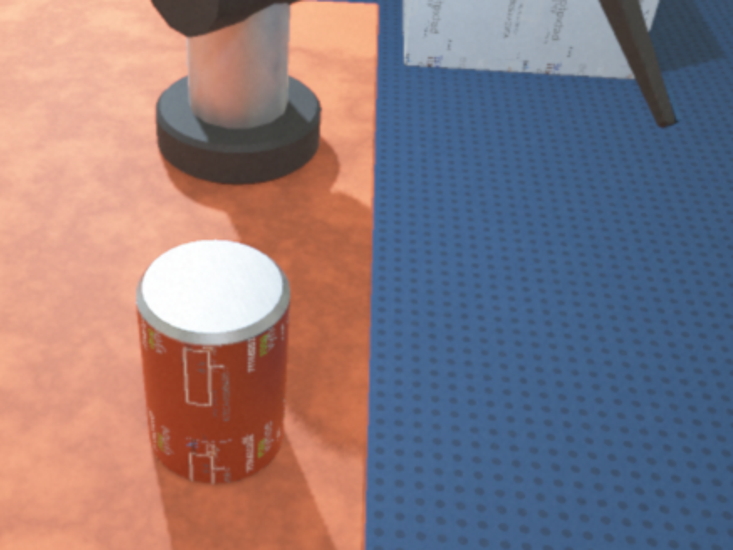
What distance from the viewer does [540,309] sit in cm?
178.3

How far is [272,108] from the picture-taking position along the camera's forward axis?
0.688 metres

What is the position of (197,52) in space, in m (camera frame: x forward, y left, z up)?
(0.657, 0.121, 0.160)

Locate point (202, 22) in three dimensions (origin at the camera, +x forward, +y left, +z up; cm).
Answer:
(60.8, 10.9, 16.8)

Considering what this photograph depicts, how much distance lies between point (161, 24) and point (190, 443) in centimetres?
55.0

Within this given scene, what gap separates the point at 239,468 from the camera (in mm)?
472

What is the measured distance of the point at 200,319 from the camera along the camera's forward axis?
41.6 cm

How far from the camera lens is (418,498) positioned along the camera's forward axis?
4.669 ft

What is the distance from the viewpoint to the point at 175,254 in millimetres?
450

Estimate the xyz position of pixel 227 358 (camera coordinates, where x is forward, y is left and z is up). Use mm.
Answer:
(418, 63, -38)

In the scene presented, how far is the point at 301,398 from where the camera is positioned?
53.3 cm

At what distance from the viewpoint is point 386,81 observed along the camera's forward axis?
95.00 inches

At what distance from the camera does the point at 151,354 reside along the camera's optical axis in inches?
16.91
